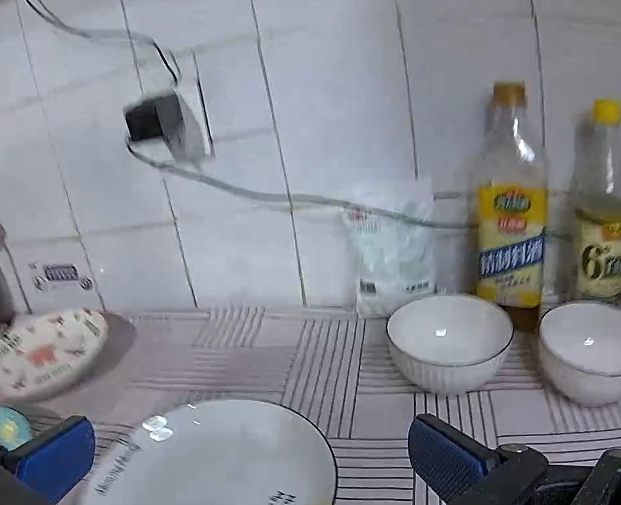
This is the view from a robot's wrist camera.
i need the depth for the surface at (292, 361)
approx. 512mm
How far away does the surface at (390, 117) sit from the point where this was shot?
approx. 519mm
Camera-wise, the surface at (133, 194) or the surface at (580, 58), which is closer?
the surface at (580, 58)
